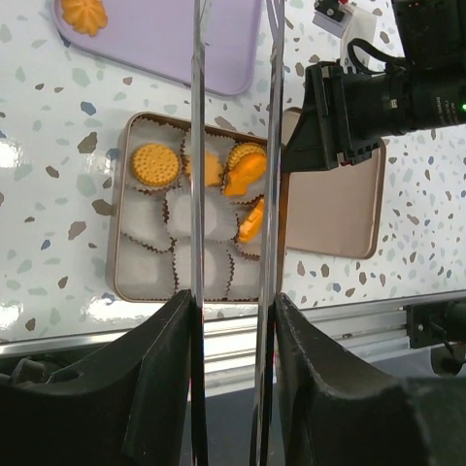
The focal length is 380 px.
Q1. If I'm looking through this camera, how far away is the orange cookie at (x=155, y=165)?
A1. 0.398m.

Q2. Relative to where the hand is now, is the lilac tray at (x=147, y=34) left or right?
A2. Left.

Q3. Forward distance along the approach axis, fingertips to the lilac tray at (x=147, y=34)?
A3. 0.359m.

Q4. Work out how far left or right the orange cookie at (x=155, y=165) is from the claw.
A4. 0.093m to the left.

